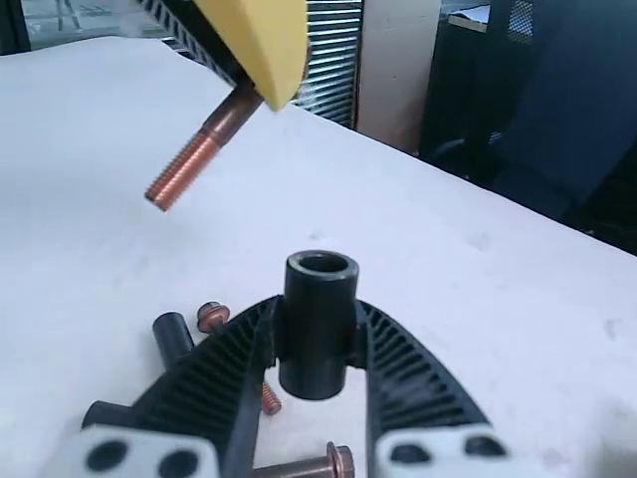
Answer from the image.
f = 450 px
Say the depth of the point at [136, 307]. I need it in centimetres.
27.1 cm
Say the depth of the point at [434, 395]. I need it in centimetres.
9.2 cm
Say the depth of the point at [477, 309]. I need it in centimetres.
31.5 cm
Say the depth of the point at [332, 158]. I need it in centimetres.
47.9 cm
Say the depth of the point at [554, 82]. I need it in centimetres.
48.4 cm
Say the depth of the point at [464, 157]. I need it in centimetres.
69.5 cm
